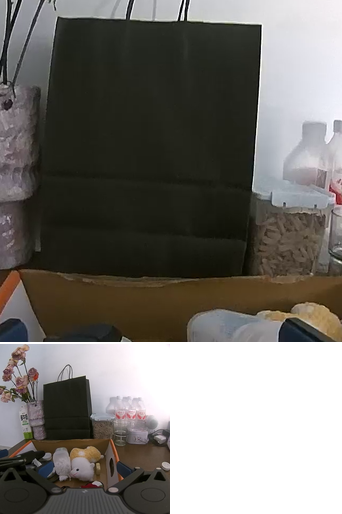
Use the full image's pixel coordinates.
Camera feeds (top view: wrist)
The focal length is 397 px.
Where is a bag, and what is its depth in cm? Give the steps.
Position in the image: (153, 144)
Edges: (47, 110), (255, 125)
Size in pixels = sqrt((255 - 47)^2 + (125 - 110)^2) = 209 px
Actual size: about 24.8 cm
Distance from the camera = focal length * actual size / size in pixels = 397 * 24.8 / 209 = 47.1 cm
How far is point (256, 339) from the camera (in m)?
0.234
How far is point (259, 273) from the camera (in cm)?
50.3
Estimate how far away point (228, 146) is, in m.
0.451
